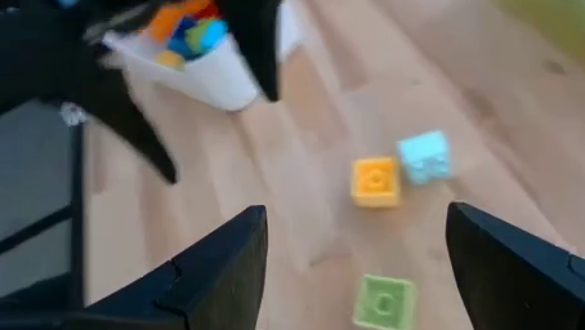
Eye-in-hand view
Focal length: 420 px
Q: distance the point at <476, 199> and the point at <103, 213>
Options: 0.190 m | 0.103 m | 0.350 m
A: 0.350 m
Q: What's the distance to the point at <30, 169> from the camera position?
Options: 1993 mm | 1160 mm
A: 1993 mm
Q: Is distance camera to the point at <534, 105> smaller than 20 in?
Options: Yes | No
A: Yes
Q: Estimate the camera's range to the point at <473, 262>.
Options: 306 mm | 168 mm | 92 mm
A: 92 mm
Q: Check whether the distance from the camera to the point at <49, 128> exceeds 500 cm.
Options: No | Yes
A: No
